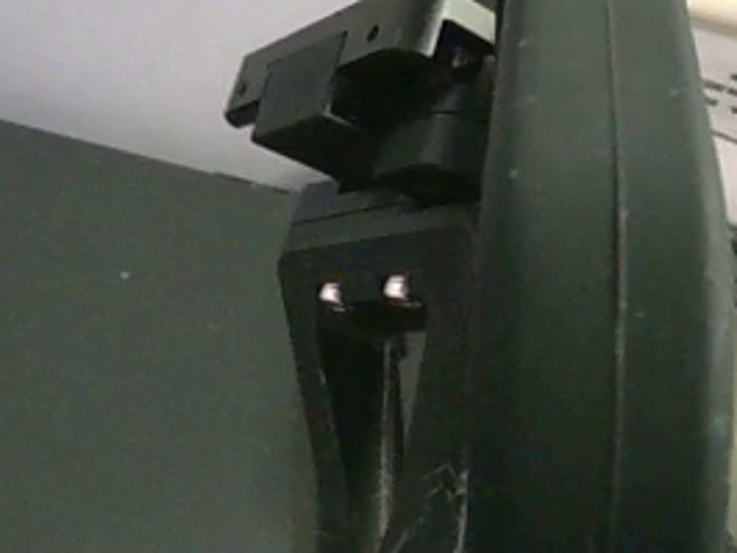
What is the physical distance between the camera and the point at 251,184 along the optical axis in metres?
0.714

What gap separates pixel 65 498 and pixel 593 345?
1.505ft

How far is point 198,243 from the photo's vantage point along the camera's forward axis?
0.646 m

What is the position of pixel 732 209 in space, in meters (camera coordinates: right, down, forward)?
(0.044, -0.008, 0.126)

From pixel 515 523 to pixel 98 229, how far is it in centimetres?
59.4

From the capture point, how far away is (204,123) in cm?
74.7

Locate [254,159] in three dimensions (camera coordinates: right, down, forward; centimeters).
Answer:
(-7.5, -8.0, 76.1)

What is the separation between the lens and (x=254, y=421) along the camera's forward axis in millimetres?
553

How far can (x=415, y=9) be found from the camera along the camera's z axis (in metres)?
0.159

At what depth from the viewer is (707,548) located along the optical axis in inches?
2.21

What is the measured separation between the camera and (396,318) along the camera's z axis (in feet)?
0.658

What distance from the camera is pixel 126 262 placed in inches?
24.16

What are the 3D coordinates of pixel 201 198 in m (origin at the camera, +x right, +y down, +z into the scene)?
(-0.098, -0.048, 0.681)

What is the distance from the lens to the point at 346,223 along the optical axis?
0.198m

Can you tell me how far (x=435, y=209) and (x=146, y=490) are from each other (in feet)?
1.165
